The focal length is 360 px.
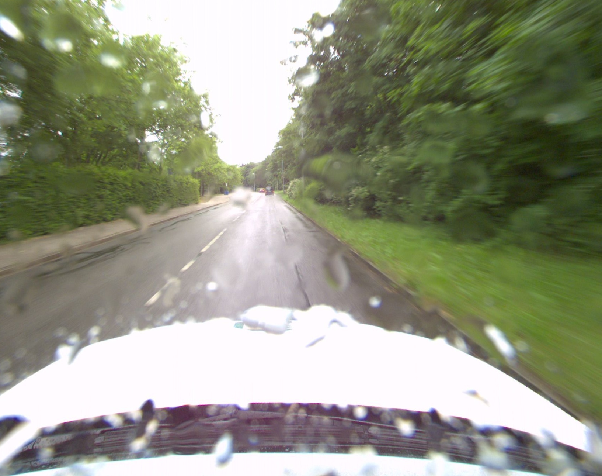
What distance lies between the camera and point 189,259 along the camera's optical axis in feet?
24.7

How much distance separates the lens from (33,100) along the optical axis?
9506 mm

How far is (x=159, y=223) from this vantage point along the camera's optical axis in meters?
16.0

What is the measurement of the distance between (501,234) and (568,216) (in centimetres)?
97

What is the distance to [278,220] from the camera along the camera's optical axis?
16.8 m

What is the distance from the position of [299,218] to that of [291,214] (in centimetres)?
293

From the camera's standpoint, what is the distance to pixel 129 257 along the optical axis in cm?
789

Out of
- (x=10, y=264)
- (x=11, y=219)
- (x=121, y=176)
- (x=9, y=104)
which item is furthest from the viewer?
(x=121, y=176)

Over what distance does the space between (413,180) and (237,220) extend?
8.79m

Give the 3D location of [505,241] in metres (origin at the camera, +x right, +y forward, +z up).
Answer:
(3.33, 6.46, -0.01)

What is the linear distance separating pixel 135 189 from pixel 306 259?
13.8m

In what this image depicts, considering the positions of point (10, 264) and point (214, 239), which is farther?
point (214, 239)

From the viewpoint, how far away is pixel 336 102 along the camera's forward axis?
13570 millimetres

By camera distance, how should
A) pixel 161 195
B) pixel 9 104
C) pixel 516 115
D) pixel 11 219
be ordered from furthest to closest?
pixel 161 195 → pixel 9 104 → pixel 11 219 → pixel 516 115

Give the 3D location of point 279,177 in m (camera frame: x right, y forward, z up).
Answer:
(-4.59, 69.85, 11.94)

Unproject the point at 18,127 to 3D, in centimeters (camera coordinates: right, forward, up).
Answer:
(-948, 1053, 357)

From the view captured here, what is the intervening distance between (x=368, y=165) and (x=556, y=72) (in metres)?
7.73

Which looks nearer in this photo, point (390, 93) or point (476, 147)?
point (476, 147)

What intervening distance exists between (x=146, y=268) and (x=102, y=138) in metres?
19.3

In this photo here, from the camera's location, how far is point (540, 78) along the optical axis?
198 inches

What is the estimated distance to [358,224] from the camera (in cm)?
1116

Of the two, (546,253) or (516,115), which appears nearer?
(546,253)

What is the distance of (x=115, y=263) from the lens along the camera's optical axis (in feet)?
23.9
